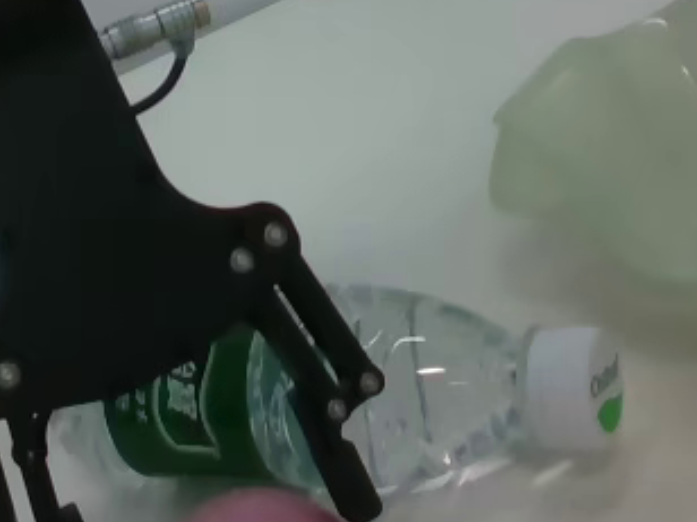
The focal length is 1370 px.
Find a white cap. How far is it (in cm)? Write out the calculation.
Position in the image: (571, 371)
Edges: (573, 328), (573, 450)
Size in the image = 450 - 328 = 122 px
Physical size ~ 3.2 cm
Depth = focal length * physical size / size in the image = 1370 * 3.2 / 122 = 35.9 cm
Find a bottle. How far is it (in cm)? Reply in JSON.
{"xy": [476, 394], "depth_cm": 37.8}
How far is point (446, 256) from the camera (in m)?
0.527
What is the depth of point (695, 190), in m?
0.500
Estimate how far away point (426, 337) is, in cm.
38.9
